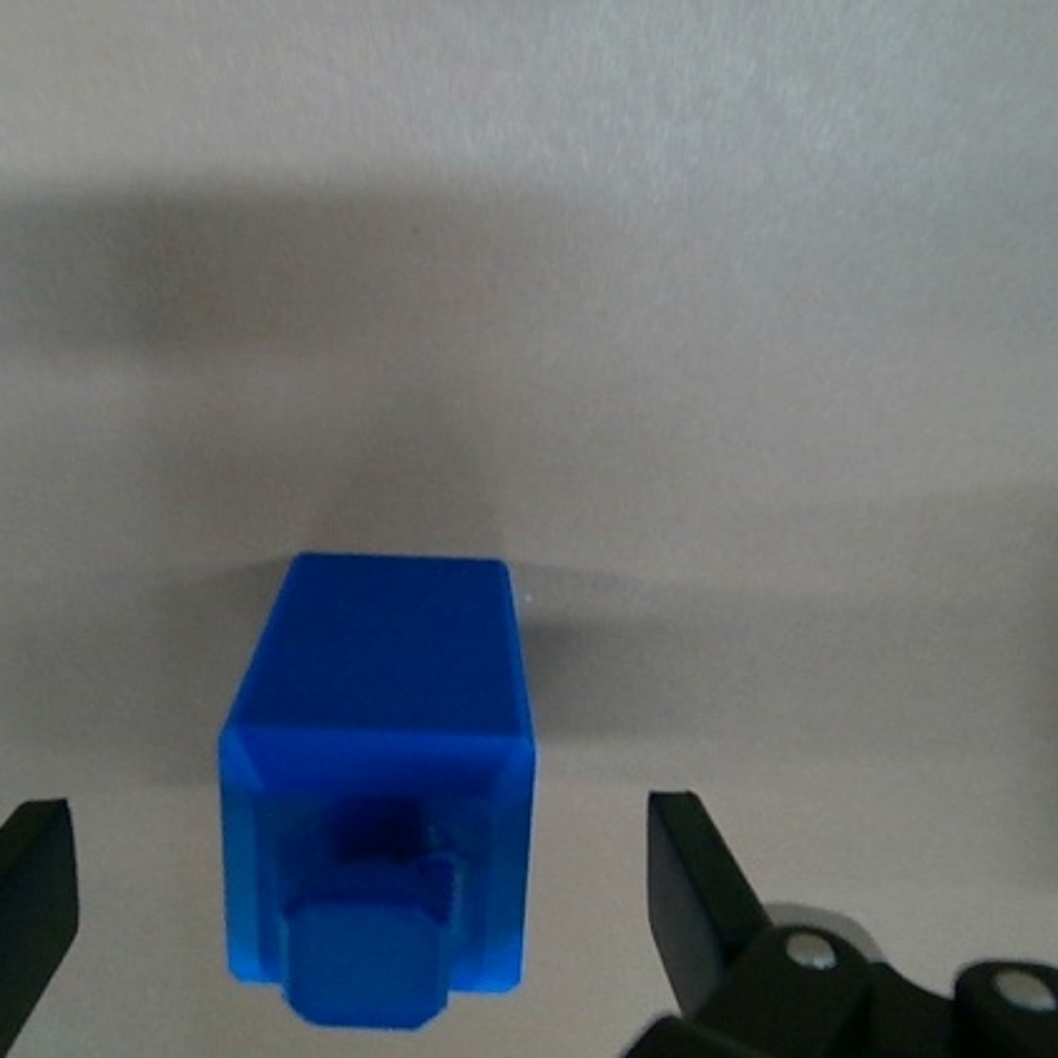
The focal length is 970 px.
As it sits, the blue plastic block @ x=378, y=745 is 3.3 inches tall.
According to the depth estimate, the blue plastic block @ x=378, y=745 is 5.5 inches from the camera.
